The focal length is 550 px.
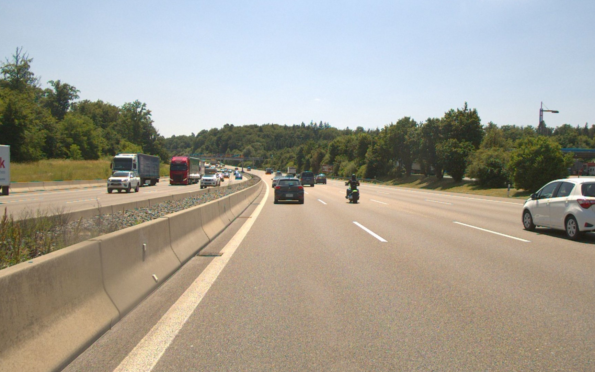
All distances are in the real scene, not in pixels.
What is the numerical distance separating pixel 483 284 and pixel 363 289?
185 centimetres

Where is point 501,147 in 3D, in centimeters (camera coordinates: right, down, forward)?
(2421, -437, 6561)

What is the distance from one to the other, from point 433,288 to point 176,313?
362 centimetres

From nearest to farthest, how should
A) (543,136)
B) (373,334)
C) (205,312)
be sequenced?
1. (373,334)
2. (205,312)
3. (543,136)

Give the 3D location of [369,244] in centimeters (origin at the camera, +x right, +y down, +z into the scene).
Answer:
(166, 128, 1269)

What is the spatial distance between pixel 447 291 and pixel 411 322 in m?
1.82

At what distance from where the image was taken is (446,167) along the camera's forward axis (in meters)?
75.8

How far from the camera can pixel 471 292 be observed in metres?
7.46

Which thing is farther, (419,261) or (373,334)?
(419,261)

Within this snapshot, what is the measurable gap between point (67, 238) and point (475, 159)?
2505 inches

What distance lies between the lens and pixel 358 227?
16953 mm

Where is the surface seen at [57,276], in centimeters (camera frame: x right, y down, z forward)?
(-203, 73, 473)

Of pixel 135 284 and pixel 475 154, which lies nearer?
pixel 135 284

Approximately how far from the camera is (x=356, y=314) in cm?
634

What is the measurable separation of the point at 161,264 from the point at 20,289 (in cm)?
406

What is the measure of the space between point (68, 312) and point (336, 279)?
4394 mm

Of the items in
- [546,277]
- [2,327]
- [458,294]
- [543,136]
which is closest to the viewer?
[2,327]

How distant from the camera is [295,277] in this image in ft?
28.4

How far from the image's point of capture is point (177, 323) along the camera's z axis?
585cm

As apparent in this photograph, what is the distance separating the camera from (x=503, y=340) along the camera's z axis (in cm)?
521

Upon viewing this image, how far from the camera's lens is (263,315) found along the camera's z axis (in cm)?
622

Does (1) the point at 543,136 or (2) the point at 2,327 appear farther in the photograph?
(1) the point at 543,136

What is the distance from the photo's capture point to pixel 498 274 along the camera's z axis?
887 centimetres
